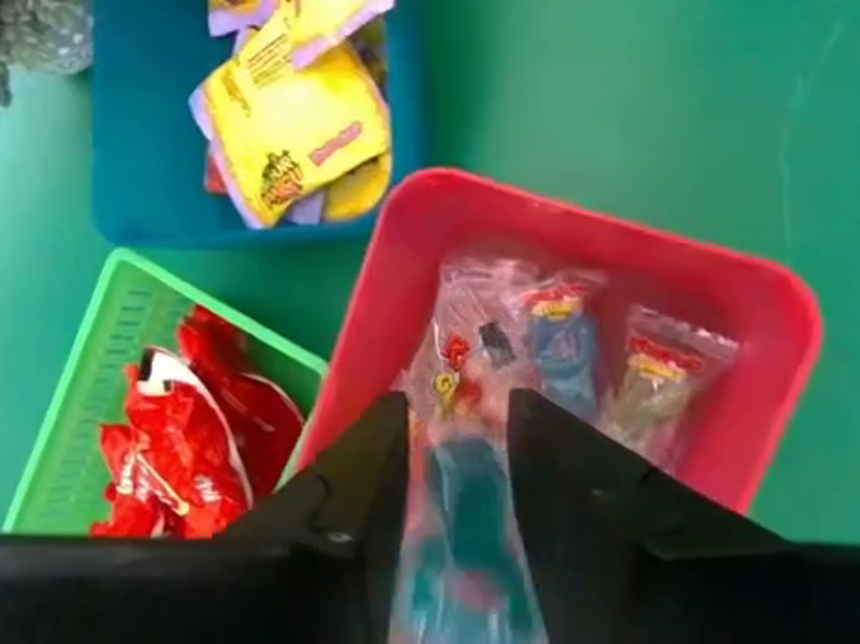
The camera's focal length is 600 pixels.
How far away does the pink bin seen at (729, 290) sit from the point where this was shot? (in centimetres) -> 18.0 centimetres or so.
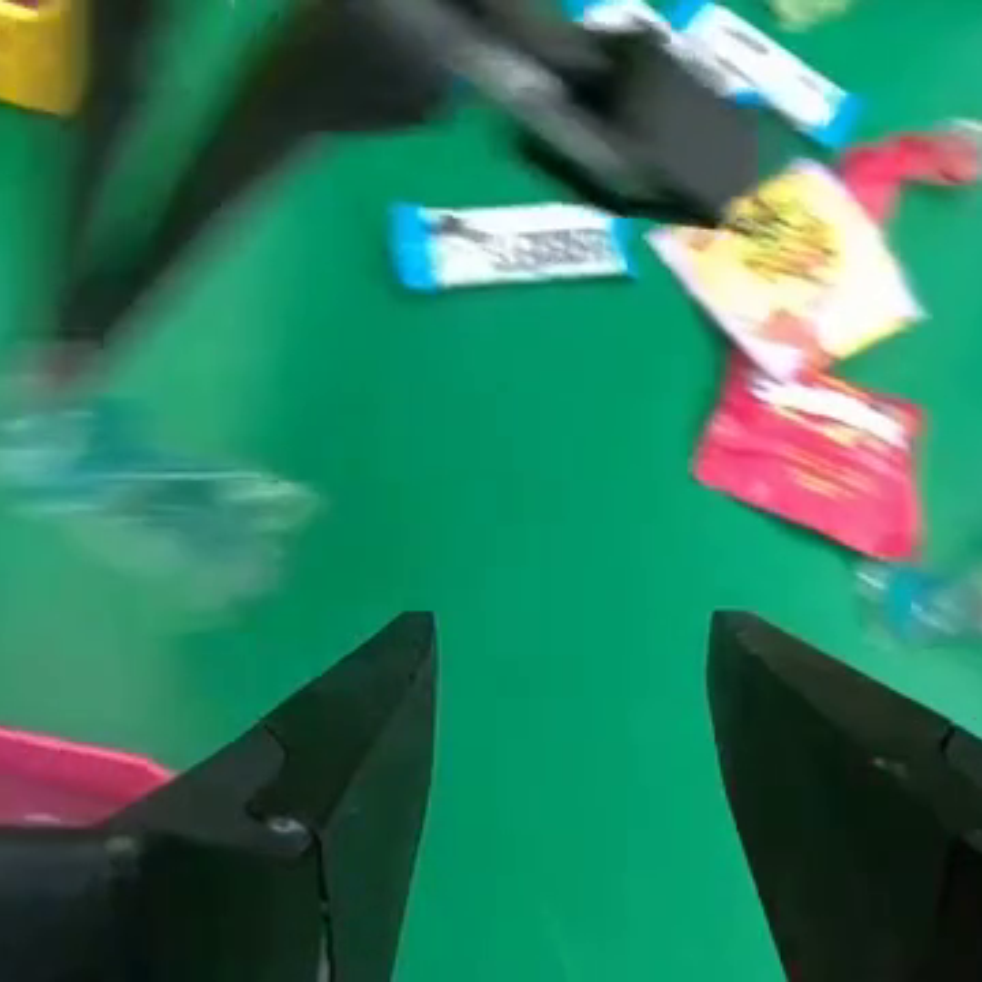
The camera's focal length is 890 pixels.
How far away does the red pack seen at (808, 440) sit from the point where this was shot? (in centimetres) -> 32.3 centimetres or so.
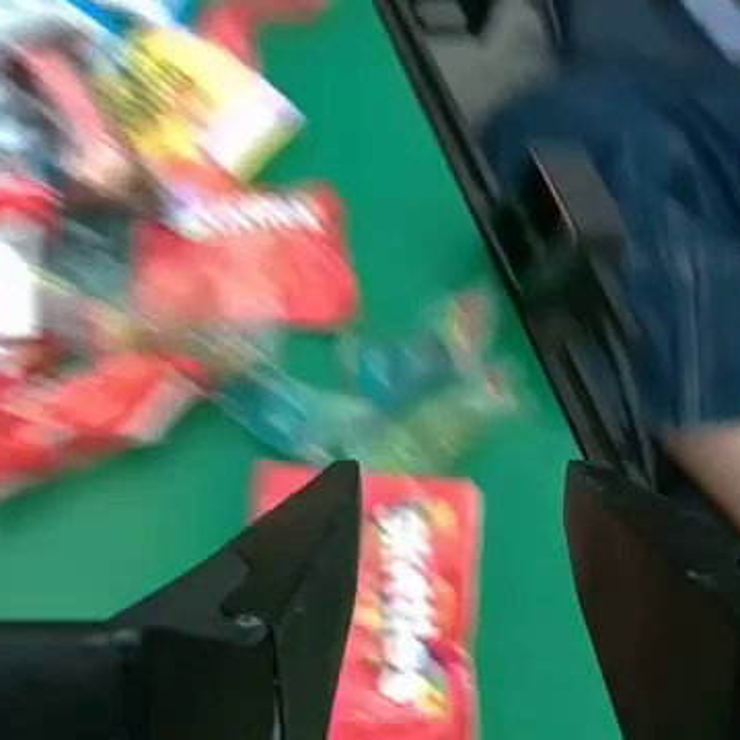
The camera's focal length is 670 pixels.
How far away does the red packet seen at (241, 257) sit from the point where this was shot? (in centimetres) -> 25.8 centimetres or so.
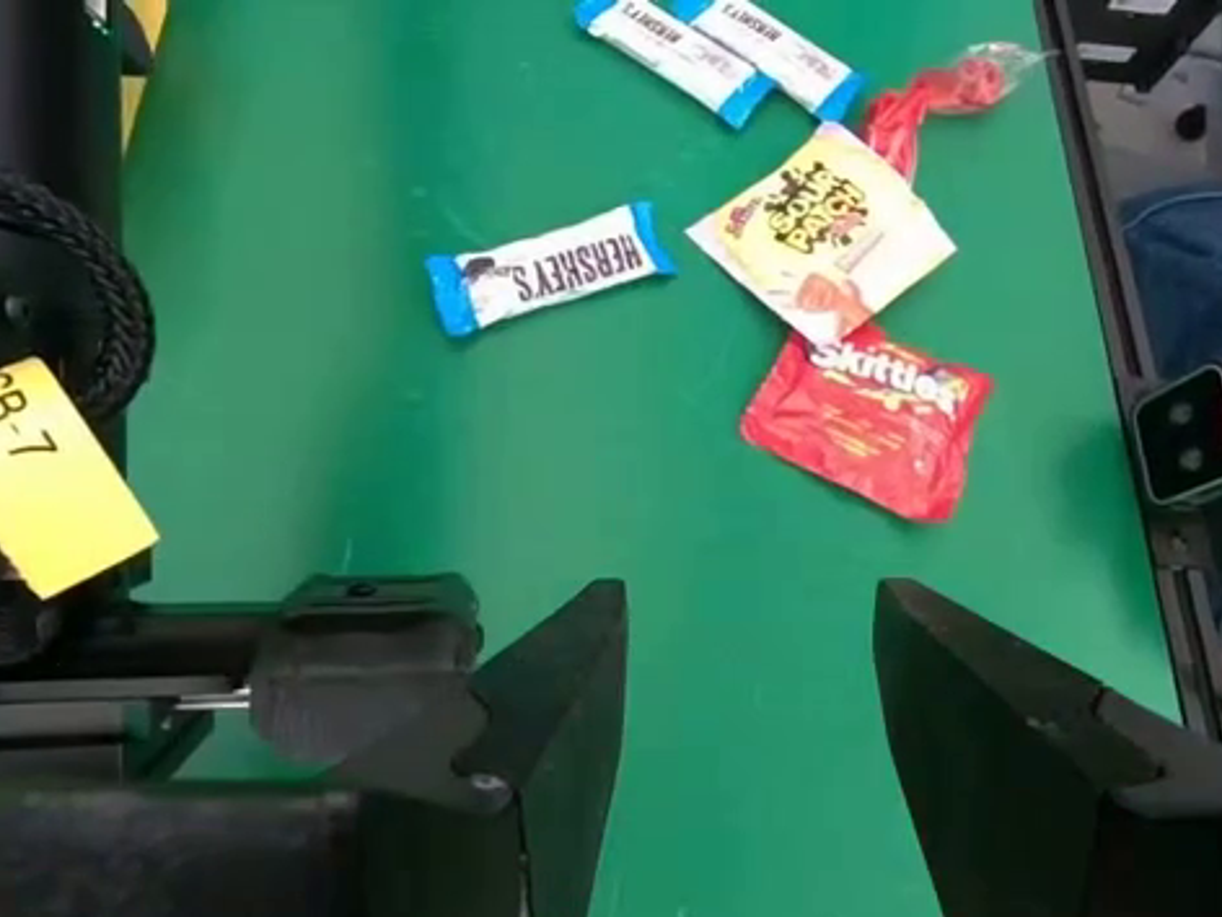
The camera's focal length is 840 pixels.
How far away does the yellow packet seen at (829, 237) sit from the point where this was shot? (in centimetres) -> 33.2 centimetres or so.
